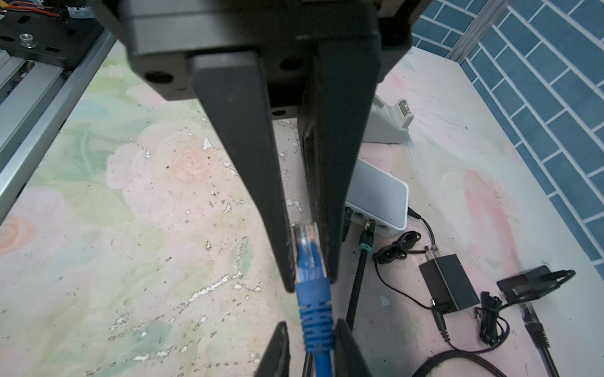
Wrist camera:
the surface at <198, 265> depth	0.198 m
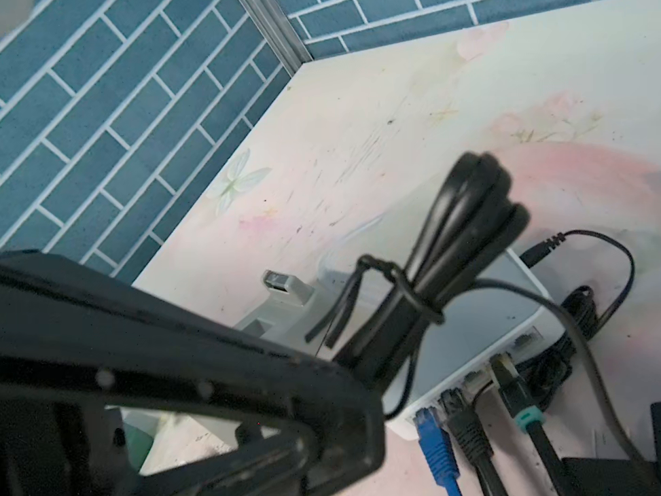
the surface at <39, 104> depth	0.558 m
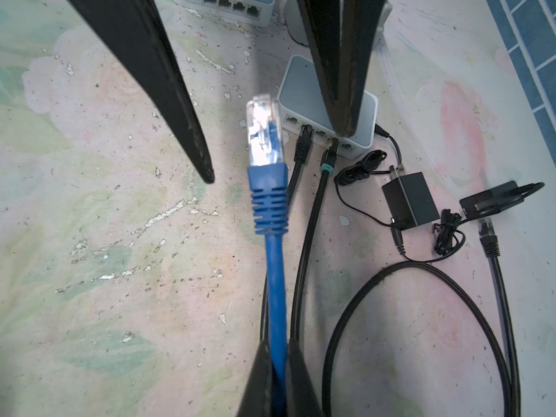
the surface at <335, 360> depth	0.190 m
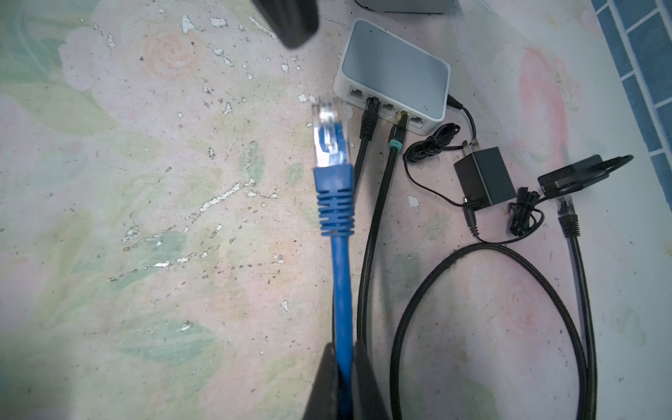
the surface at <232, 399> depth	0.152 m
